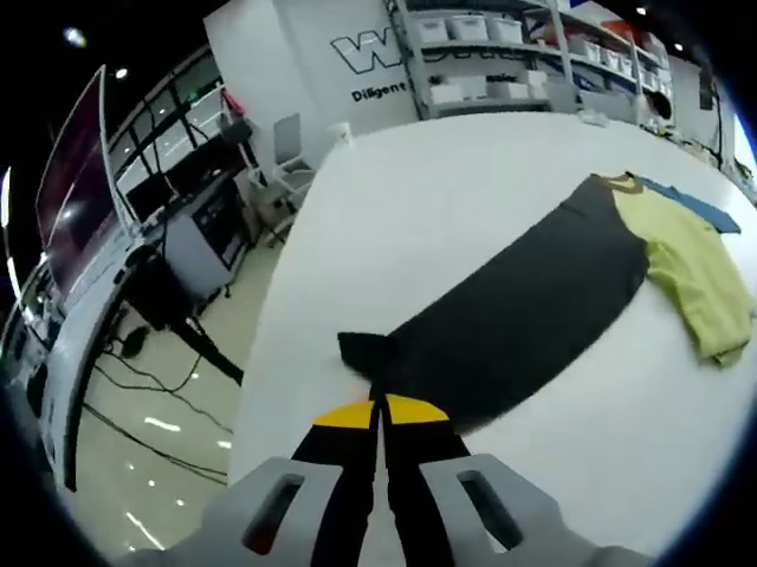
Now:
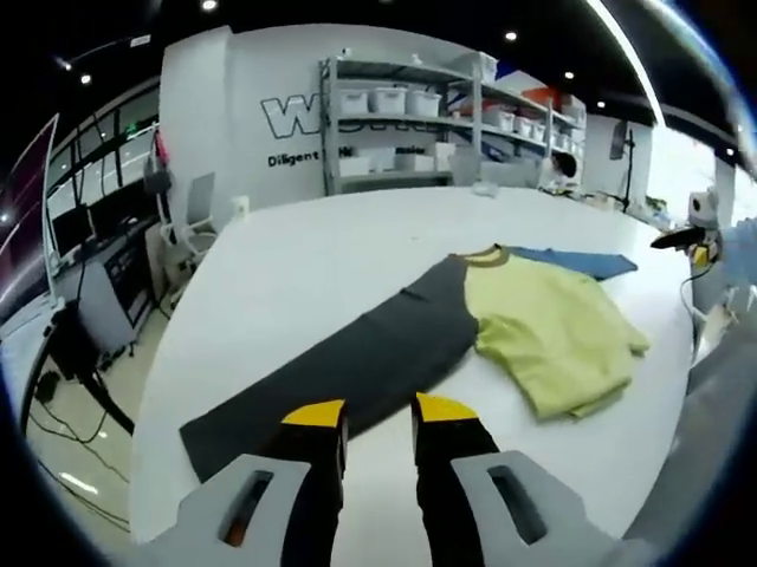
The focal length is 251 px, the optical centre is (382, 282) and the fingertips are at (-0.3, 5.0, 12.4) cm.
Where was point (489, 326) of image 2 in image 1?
[655, 250]
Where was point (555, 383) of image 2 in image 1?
[712, 322]
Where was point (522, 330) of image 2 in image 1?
[679, 262]
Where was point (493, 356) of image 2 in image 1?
[664, 283]
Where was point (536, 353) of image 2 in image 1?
[699, 288]
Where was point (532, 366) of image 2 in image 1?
[696, 300]
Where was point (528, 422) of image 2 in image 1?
[690, 362]
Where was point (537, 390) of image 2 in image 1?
[701, 326]
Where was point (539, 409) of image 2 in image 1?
[702, 348]
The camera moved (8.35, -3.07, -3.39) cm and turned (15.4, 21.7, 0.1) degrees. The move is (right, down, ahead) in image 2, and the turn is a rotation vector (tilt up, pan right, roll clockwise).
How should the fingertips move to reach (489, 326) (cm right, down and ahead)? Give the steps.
Same point in image 1: (655, 250)
Lens distortion: too large to triangulate
Estimated depth ≈ 25.7 cm
Right of the camera ≈ 11.7 cm
Down from the camera ≈ 4.8 cm
From the fingertips = (right, down, depth) − fingertips = (11.7, 4.8, 25.7) − (-0.3, 5.0, 12.4) = (12.0, -0.2, 13.3) cm
Between the fingers? no
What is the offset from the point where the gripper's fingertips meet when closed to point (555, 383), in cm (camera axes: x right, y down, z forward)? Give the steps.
Same point in image 1: (712, 322)
Lens distortion: too large to triangulate
Estimated depth ≈ 17.4 cm
Right of the camera ≈ 15.6 cm
Down from the camera ≈ 9.1 cm
From the fingertips = (right, down, depth) − fingertips = (15.6, 9.1, 17.4) − (-0.3, 5.0, 12.4) = (15.9, 4.1, 5.0) cm
Between the fingers? no
